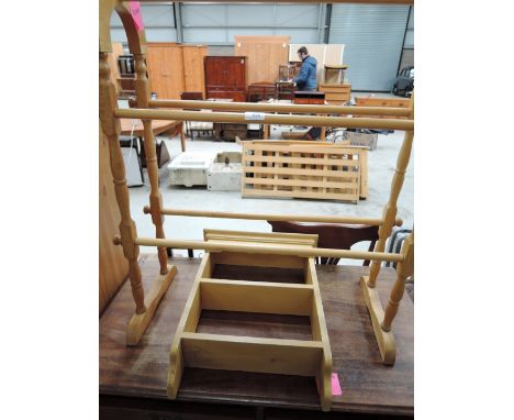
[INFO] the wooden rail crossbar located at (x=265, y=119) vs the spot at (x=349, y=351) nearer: The wooden rail crossbar located at (x=265, y=119).
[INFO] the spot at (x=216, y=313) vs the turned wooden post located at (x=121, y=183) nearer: The turned wooden post located at (x=121, y=183).
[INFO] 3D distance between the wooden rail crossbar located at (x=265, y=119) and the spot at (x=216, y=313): 21 in.
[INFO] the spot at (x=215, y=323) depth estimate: 39 in.
